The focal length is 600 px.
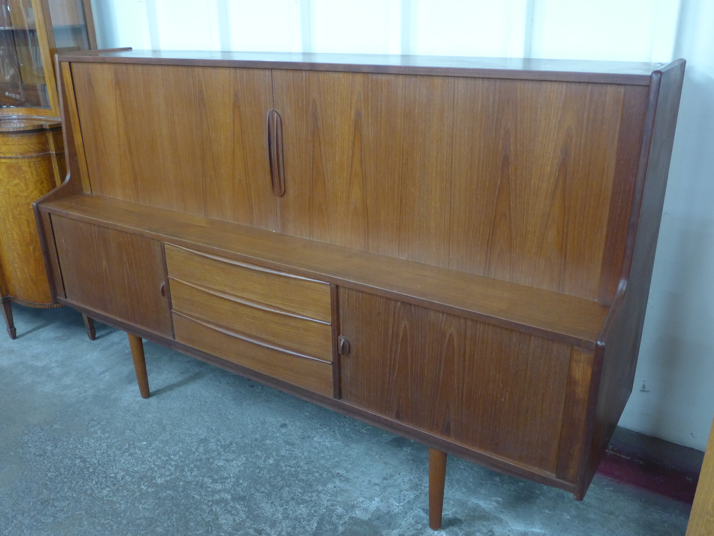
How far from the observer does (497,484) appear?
1992 mm

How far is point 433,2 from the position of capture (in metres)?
1.98

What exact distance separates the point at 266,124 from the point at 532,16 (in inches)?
34.9

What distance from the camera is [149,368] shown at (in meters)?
2.73

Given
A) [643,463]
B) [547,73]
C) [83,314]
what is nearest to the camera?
[547,73]

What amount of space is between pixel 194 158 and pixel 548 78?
123cm

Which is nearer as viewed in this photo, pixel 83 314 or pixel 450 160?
pixel 450 160

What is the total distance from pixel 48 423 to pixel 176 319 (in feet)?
2.42

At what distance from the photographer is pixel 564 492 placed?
1.98 m

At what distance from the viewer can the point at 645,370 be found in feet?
6.79

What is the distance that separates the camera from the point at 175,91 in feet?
6.57

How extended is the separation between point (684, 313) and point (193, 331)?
1644 millimetres

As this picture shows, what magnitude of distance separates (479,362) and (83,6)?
7.91 ft

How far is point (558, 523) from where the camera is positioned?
72.1 inches

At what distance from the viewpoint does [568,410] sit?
1368 mm

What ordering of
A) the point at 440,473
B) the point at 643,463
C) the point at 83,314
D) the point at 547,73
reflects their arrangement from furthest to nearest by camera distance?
the point at 83,314 > the point at 643,463 > the point at 440,473 > the point at 547,73

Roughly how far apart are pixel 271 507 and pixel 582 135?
143cm

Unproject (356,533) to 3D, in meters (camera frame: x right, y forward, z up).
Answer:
(0.00, 1.80, -0.80)

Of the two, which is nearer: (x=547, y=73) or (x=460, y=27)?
(x=547, y=73)

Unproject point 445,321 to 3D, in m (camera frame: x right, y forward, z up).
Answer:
(0.22, 1.49, -0.13)

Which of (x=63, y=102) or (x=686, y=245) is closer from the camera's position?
(x=686, y=245)

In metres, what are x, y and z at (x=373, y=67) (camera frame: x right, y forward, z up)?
(0.04, 1.57, 0.52)

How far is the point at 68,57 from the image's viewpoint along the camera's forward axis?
223 centimetres
